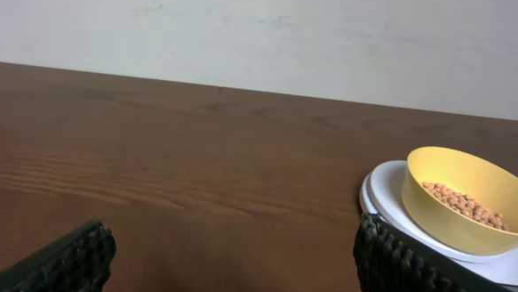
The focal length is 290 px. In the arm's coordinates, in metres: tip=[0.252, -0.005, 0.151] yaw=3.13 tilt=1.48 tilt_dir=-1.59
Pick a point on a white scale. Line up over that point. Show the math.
White scale: pixel (495, 267)
Where the gripper would land: below the image
Offset right in the image ≈ 0.261 m
Offset up in the image ≈ 0.102 m
Image right, in the arm's axes = (cos(yaw), sin(yaw)) = (cos(3.13), sin(3.13)) = (-1.000, 0.012)
Image up, in the arm's axes = (-sin(yaw), cos(yaw)) = (-0.012, -1.000)
Move = offset right · image right + offset up · image up = 0.261 · (-1.000, 0.012) + 0.102 · (-0.012, -1.000) = (-0.262, -0.099) m
Goal = tip + move = (0.252, -0.005) + (-0.262, -0.099) = (-0.010, -0.104) m
Length of the move = √((-0.262)² + (-0.099)²) = 0.280 m
Lined up before the move (within 0.02 m)? 0.280 ≥ 0.02, so no
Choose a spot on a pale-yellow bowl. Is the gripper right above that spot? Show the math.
Pale-yellow bowl: pixel (445, 166)
Where the gripper would land: below the image
Offset right in the image ≈ 0.253 m
Offset up in the image ≈ 0.199 m
Image right, in the arm's axes = (cos(yaw), sin(yaw)) = (cos(3.13), sin(3.13)) = (-1.000, 0.012)
Image up, in the arm's axes = (-sin(yaw), cos(yaw)) = (-0.012, -1.000)
Move = offset right · image right + offset up · image up = 0.253 · (-1.000, 0.012) + 0.199 · (-0.012, -1.000) = (-0.255, -0.196) m
Goal = tip + move = (0.252, -0.005) + (-0.255, -0.196) = (-0.003, -0.201) m
Length of the move = √((-0.255)² + (-0.196)²) = 0.322 m
Lined up (within 0.02 m)? 0.322 ≥ 0.02, so no
